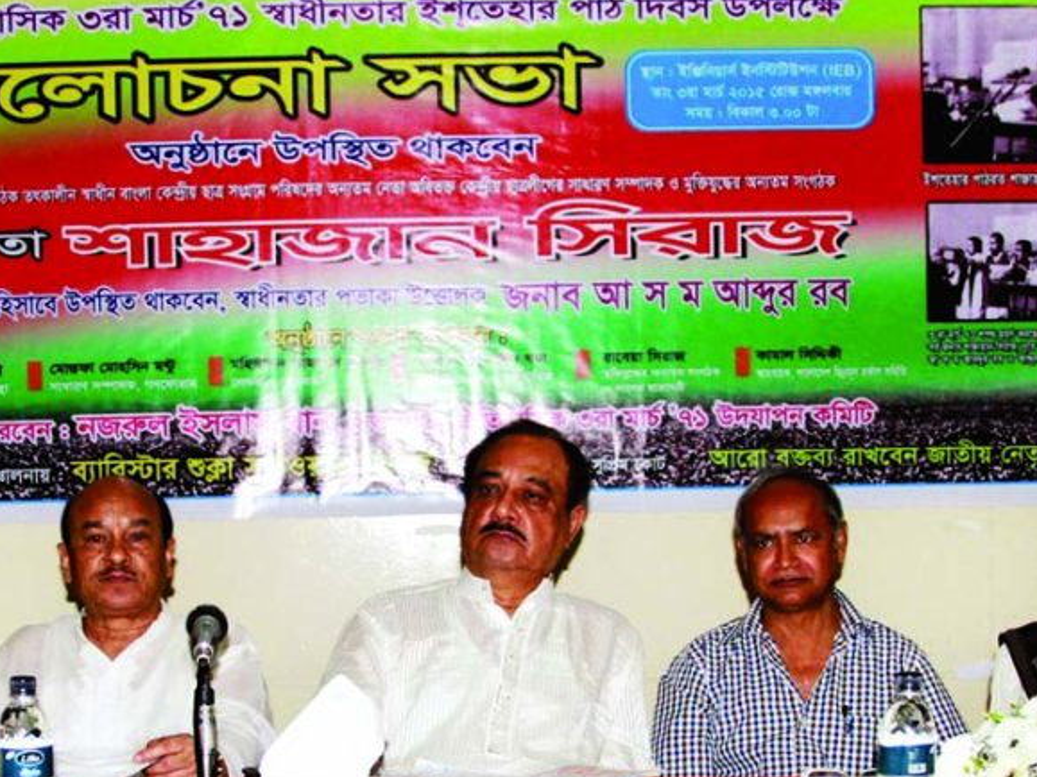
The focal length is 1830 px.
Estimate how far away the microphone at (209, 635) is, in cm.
296.1
